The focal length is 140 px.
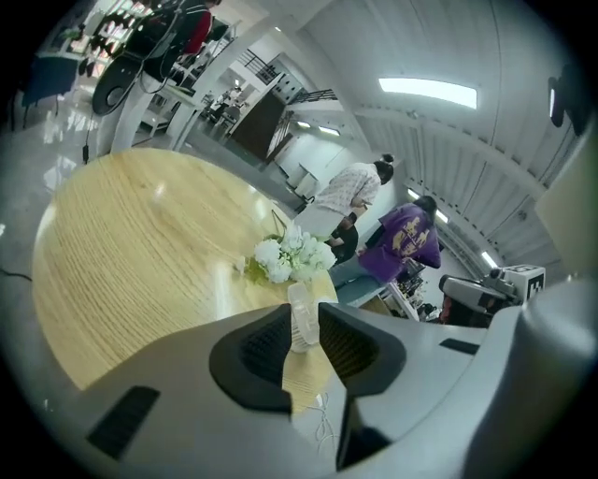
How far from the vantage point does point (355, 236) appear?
211.6 cm

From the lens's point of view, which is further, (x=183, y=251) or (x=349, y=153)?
(x=349, y=153)

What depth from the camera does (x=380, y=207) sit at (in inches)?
144.03

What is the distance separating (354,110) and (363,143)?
3.464 ft

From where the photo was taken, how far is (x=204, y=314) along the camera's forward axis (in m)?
0.120

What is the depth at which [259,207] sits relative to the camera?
42.6 centimetres

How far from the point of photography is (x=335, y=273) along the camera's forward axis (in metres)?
1.222

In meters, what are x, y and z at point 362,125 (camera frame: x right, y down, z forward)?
(1.456, -2.641, 2.688)

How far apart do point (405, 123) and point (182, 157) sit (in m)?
2.923

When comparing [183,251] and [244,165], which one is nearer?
[183,251]

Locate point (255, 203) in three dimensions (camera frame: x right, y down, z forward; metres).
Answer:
(-0.142, -0.105, 0.426)

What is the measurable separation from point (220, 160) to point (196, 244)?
3029 mm

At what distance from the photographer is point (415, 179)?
9.766 feet

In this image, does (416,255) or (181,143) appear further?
(181,143)

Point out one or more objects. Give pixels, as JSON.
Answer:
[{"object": "container", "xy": [300, 300]}]

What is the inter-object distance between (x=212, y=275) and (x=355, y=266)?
43.90 inches

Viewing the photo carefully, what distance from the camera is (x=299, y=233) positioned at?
0.266 m

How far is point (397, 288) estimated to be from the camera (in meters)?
1.556
